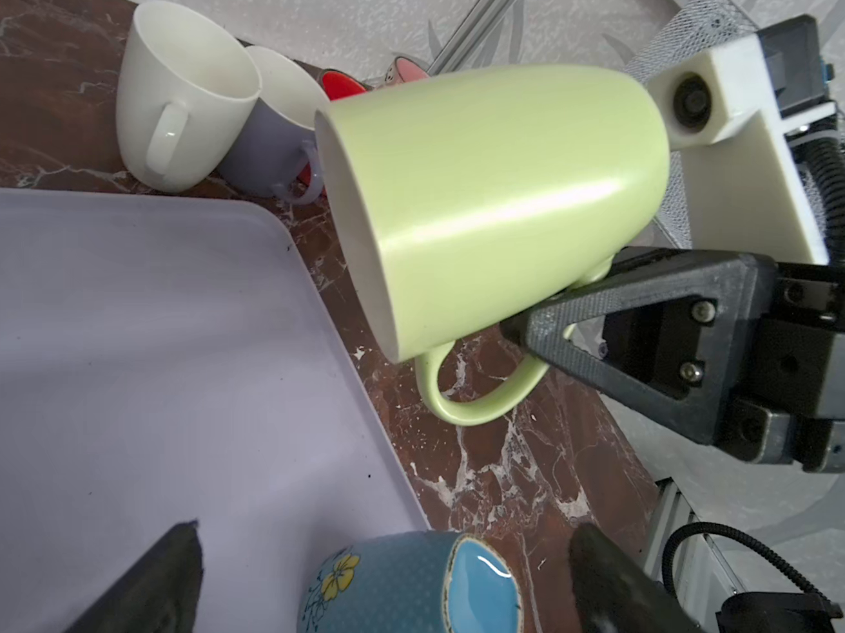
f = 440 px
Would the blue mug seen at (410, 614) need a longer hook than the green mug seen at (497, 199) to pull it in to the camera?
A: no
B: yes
B
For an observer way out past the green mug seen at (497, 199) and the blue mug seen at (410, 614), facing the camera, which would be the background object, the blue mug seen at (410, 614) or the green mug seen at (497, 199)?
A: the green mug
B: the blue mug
A
